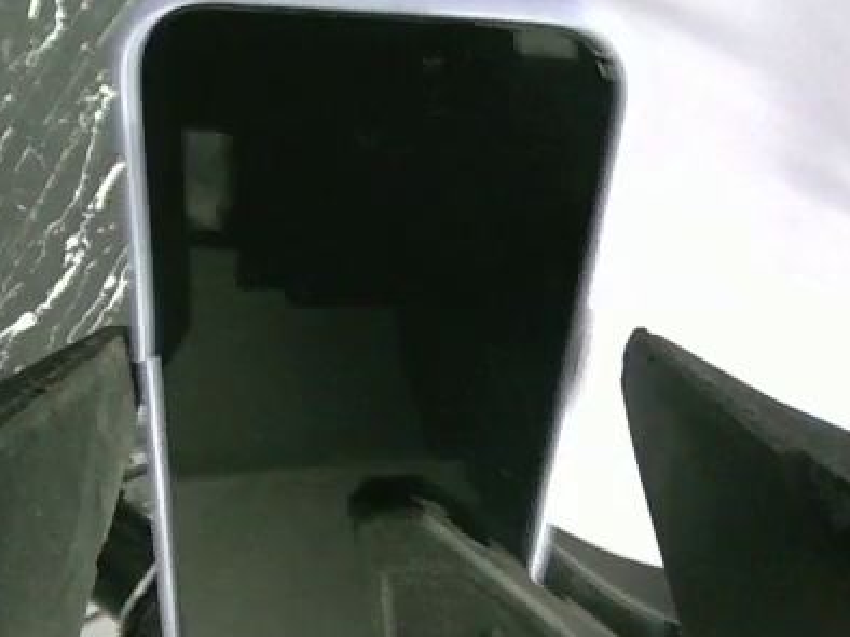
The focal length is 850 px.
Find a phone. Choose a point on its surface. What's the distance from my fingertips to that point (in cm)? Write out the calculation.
Where the fingertips would meet: pixel (379, 350), depth ≈ 14.9 cm
Phone: pixel (369, 158), depth ≈ 12.3 cm
Forward = object depth - fingertip depth = 12.3 - 14.9 = -2.6 cm
Right of the fingertips ≈ -0.1 cm
Down from the fingertips ≈ -3.1 cm
Total distance = √(forward² + right² + down²) = √((-2.6)² + (-0.1)² + (-3.1)²) = 4.0 cm
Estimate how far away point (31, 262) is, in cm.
34.9
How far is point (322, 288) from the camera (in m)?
0.13
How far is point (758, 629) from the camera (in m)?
0.10
